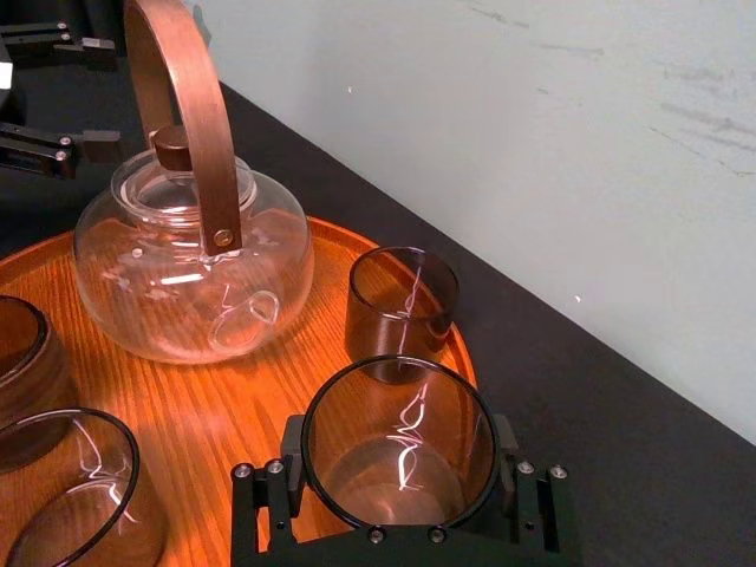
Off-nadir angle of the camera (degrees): 50°
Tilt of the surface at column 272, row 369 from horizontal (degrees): 0°
